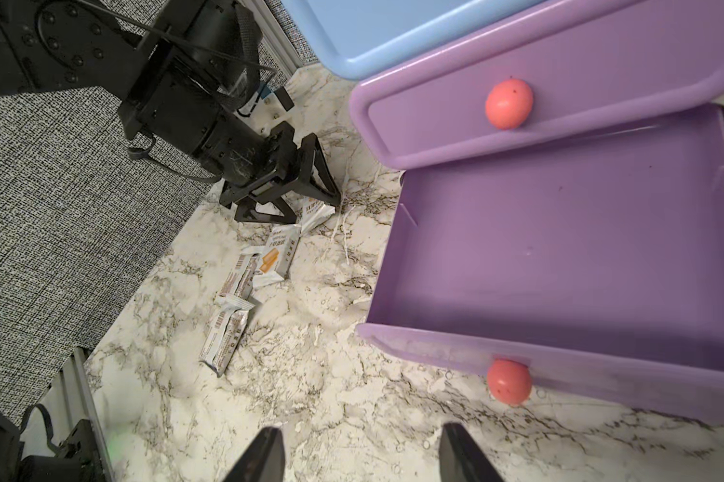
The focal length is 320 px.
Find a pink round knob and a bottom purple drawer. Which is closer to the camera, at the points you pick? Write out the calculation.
Pink round knob: at (508, 107), depth ≈ 16.7 cm
Bottom purple drawer: at (566, 253), depth ≈ 23.0 cm
Comparison: 16.7 < 23.0
Closer: pink round knob
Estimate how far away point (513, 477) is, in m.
0.196
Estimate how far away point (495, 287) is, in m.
0.246
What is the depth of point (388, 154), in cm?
23.6
